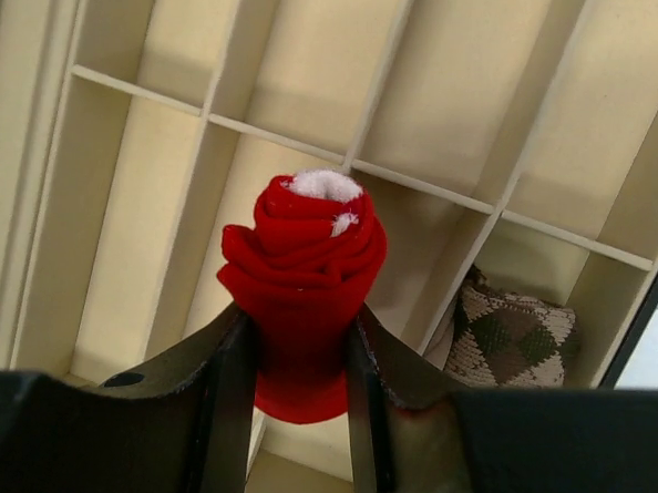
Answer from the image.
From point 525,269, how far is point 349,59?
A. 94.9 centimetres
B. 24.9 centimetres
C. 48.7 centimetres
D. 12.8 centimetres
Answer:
D
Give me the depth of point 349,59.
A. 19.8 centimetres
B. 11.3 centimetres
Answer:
A
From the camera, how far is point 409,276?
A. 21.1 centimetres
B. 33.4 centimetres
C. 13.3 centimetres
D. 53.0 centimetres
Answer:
A
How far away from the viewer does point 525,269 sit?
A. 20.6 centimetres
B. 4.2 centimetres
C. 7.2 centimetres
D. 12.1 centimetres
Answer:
A
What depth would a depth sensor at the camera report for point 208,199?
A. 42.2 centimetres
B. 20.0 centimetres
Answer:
B
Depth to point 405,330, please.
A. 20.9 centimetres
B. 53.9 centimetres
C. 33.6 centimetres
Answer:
A
